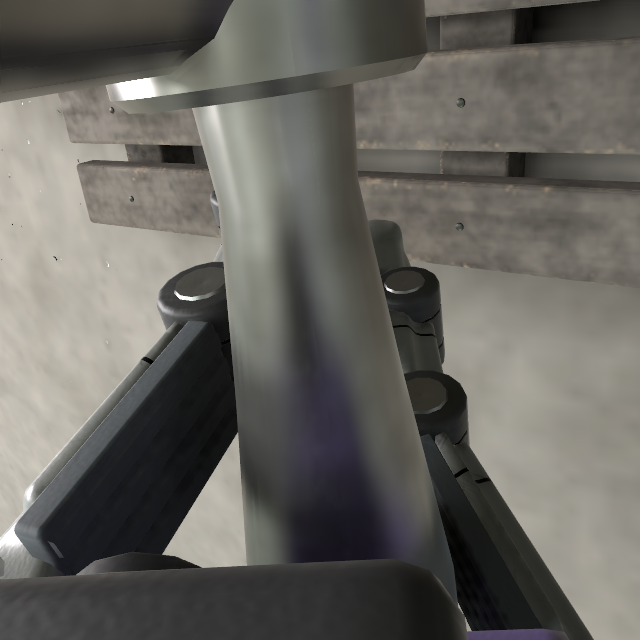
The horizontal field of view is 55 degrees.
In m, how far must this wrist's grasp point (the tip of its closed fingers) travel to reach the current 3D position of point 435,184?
0.292

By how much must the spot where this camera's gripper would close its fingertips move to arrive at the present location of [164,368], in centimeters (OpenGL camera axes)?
(-2.7, -1.3, 7.5)

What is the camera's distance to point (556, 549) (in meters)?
0.584

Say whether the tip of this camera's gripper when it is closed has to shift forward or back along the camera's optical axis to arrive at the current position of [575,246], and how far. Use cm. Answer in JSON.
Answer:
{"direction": "forward", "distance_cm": 23.6}

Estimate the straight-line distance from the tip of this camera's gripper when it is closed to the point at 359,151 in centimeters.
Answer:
39.3

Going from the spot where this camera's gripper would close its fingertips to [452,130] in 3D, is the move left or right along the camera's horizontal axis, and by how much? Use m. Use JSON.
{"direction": "right", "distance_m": 0.080}

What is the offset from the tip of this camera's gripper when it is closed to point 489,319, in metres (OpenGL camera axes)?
(0.137, -0.006, -0.368)

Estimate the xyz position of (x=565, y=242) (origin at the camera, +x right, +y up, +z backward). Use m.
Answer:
(0.157, 0.050, -0.392)

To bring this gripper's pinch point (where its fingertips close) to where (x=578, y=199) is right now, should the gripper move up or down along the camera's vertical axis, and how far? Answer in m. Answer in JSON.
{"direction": "up", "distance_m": 0.067}

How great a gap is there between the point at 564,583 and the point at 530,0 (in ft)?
1.695

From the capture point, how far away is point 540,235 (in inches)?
15.70

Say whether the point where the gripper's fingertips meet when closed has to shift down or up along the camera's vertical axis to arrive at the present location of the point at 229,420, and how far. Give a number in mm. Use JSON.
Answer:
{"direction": "down", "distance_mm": 22}

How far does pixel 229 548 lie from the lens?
89.9 centimetres

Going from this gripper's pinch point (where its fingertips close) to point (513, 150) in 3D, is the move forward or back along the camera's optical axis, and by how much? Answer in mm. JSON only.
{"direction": "forward", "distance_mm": 233}

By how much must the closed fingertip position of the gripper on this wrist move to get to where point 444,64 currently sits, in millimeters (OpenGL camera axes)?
(72, 154, -233)

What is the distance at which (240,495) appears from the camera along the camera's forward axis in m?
0.828

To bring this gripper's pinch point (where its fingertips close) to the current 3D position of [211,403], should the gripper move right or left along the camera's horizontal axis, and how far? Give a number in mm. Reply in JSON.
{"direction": "left", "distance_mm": 22}

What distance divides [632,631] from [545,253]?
0.406m

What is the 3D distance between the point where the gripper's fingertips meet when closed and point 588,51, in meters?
0.277

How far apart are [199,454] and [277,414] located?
27 mm
